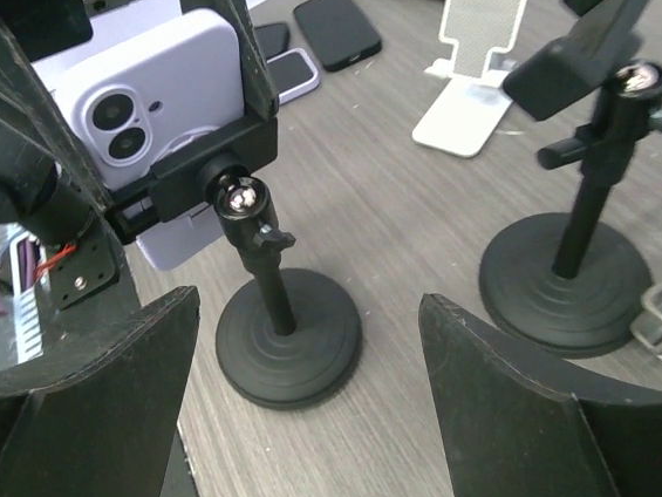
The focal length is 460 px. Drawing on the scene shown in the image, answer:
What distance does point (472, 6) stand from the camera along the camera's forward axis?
14.98 inches

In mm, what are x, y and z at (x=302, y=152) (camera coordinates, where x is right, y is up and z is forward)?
(-29, 98, 472)

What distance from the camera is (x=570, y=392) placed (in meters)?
0.069

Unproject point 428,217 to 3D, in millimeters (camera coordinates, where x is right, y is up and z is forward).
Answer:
(83, 26, 394)

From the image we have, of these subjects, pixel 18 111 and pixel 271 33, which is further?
pixel 271 33

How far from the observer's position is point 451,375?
11.7 centimetres

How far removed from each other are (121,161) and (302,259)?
9.17 inches

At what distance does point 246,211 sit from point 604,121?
16.5cm

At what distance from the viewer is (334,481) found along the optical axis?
0.304 meters

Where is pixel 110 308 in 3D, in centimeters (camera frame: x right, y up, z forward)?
(-20.8, -5.7, 42.4)

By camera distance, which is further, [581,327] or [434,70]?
[434,70]

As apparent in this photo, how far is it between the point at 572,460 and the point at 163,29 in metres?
0.183

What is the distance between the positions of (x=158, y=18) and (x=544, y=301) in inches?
24.79

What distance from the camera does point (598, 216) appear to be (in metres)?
0.263

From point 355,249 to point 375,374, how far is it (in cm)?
11.0

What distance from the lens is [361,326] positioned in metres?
0.354

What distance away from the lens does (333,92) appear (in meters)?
0.511

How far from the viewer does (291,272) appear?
385mm

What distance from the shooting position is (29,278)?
475 mm

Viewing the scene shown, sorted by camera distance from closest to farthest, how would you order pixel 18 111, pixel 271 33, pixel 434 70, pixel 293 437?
1. pixel 18 111
2. pixel 293 437
3. pixel 434 70
4. pixel 271 33

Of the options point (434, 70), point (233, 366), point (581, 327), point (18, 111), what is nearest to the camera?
point (18, 111)

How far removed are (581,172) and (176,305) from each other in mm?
213

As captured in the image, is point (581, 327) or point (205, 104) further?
point (581, 327)
